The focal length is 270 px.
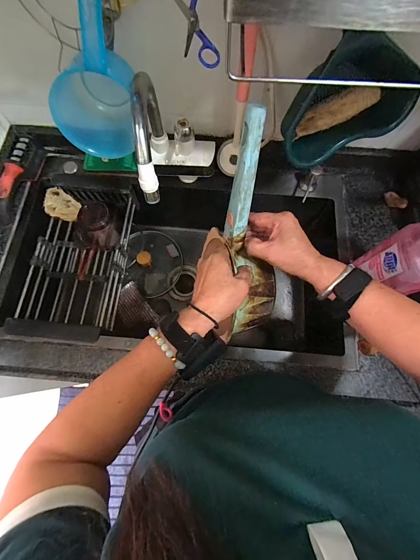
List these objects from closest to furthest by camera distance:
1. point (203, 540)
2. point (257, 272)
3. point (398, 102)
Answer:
point (203, 540) < point (257, 272) < point (398, 102)

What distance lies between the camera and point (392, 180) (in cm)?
63.3

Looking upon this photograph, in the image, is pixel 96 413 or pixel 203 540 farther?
pixel 96 413

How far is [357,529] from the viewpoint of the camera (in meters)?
0.16

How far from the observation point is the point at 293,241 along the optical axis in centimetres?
33.0

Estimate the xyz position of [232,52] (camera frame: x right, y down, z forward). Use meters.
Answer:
(0.036, -0.369, 0.428)

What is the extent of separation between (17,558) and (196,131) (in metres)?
0.65

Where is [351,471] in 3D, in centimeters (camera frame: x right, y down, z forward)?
(9.7, 13.1, 18.7)

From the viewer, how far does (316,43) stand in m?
0.43

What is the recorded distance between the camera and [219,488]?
0.18m

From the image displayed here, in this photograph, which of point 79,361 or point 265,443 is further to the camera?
point 79,361

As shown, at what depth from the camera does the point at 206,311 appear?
1.018 feet

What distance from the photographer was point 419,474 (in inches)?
7.27

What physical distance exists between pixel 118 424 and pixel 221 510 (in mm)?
146

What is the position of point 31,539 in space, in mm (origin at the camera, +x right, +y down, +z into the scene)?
(-120, 174, 183)

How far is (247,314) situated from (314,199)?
1.412 feet

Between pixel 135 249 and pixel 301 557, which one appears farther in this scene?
pixel 135 249

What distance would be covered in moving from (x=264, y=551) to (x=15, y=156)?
77.2 cm

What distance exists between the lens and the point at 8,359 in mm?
538

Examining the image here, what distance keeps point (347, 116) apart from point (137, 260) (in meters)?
0.56

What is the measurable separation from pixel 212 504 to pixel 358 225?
2.019 feet

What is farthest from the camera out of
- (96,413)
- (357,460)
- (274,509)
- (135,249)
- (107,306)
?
(135,249)

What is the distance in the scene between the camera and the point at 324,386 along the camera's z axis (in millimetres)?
506
